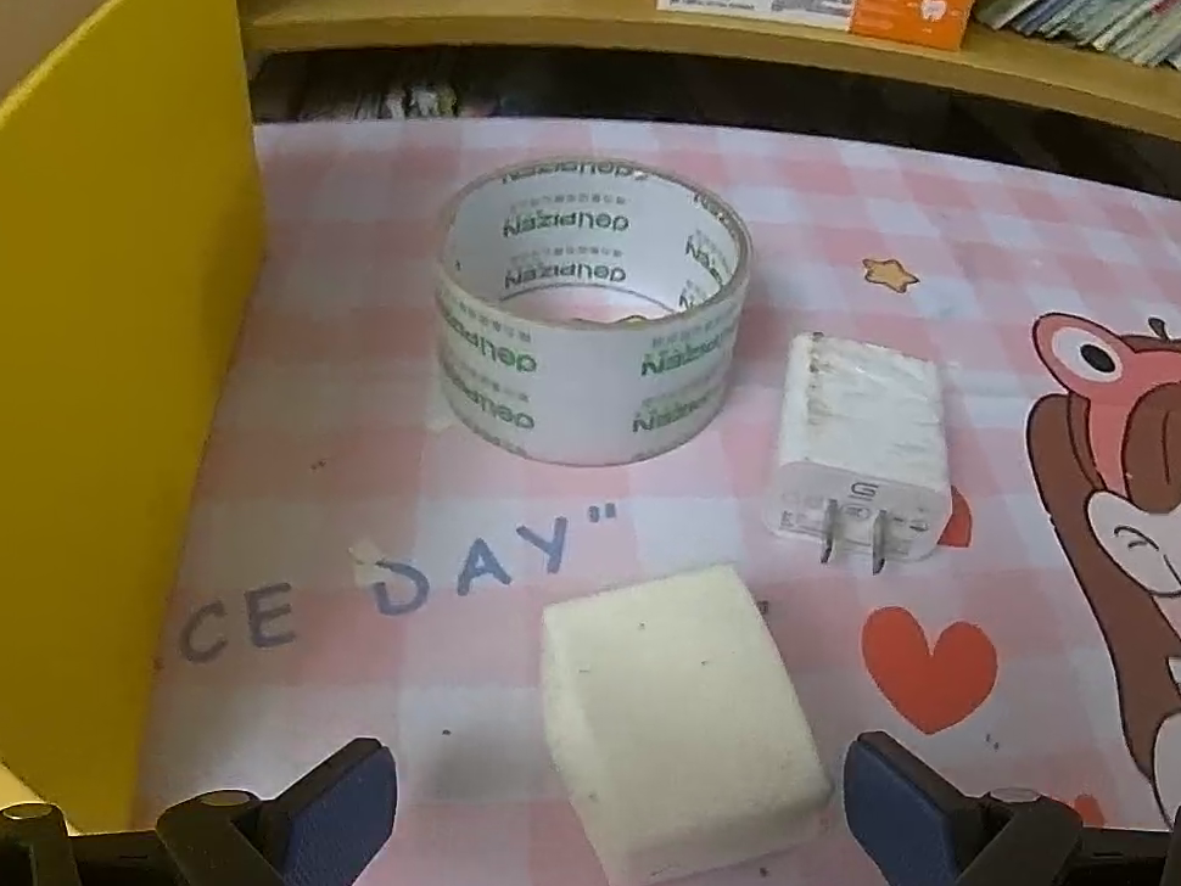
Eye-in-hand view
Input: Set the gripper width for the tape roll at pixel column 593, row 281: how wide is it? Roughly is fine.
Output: 7 cm
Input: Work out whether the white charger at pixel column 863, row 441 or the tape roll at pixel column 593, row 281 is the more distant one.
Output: The tape roll
